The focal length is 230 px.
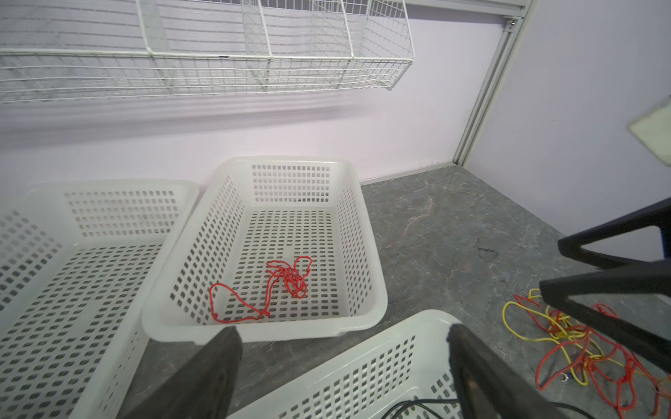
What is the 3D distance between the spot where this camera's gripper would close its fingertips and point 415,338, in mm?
207

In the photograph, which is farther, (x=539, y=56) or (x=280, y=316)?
(x=539, y=56)

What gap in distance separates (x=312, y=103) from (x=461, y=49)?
1.328ft

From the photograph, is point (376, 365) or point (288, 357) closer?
point (376, 365)

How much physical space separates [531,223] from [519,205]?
0.069 m

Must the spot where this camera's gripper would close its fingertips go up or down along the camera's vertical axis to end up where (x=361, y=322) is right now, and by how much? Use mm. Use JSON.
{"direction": "down", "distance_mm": 66}

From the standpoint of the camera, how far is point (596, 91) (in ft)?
1.671

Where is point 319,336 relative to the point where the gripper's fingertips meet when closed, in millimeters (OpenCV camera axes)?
(-20, 74, 147)

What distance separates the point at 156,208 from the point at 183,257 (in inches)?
7.15

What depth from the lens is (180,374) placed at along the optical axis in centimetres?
6.7

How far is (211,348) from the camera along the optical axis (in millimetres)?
79

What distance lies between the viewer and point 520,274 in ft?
1.494

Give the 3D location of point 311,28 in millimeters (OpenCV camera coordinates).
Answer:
(-51, -297, 420)

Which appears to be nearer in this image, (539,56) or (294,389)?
(294,389)

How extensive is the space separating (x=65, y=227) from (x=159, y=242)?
14.1 centimetres

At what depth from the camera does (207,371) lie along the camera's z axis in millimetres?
75

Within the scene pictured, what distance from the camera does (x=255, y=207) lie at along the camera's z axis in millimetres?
525

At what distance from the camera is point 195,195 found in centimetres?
39.7

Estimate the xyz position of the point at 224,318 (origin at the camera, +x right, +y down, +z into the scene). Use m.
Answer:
(-0.169, 0.154, 0.344)

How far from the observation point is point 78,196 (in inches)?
15.40

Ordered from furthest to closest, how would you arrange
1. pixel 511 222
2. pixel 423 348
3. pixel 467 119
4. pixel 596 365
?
pixel 467 119, pixel 511 222, pixel 596 365, pixel 423 348

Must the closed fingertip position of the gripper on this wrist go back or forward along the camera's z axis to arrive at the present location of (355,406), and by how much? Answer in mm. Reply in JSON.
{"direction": "forward", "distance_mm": 165}

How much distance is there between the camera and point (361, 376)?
0.238 metres

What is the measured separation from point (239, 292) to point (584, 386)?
1.659 ft

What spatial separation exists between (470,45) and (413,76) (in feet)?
0.573

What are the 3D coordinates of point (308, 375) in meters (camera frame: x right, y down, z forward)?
(-0.028, 0.142, 0.211)

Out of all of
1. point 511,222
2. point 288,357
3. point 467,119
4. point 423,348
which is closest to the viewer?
point 423,348
